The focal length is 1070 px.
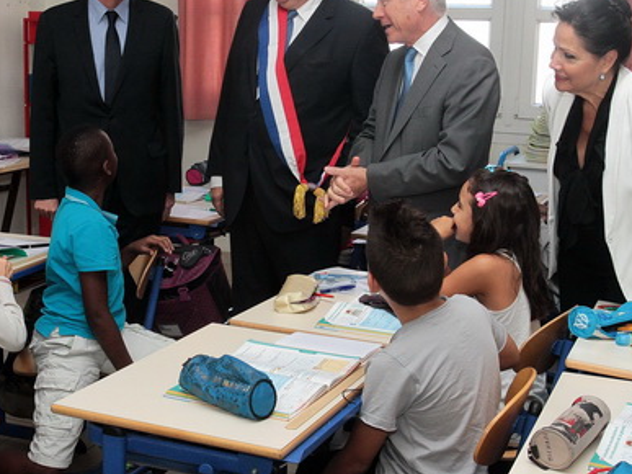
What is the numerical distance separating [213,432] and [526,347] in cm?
89

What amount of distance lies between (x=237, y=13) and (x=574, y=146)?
11.6ft

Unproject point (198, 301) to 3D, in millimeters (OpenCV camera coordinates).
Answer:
(-441, 242, 3992)

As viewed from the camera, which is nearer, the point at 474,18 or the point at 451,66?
the point at 451,66

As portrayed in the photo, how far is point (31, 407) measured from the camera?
3.36 m

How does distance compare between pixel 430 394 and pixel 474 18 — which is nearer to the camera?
pixel 430 394

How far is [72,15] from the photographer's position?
12.9ft

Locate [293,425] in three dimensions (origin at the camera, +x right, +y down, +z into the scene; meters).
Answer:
(-0.04, 0.36, 2.05)

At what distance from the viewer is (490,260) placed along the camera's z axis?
2.78 m

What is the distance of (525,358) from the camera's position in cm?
257

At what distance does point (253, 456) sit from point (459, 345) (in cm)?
48

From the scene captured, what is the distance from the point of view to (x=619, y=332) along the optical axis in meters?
2.70

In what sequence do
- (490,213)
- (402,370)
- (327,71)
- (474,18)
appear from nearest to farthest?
(402,370) → (490,213) → (327,71) → (474,18)

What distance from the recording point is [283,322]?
2.83 m

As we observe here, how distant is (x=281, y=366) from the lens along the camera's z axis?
237 cm

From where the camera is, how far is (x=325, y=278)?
3.27 m

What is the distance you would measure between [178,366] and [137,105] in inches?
69.6

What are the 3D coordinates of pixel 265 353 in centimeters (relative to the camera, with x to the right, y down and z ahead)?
(-12, 27, 247)

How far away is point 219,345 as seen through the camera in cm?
258

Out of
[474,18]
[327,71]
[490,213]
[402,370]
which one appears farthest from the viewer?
[474,18]

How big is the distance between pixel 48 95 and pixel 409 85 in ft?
4.67

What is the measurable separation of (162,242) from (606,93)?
1.50 meters

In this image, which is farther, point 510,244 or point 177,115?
point 177,115
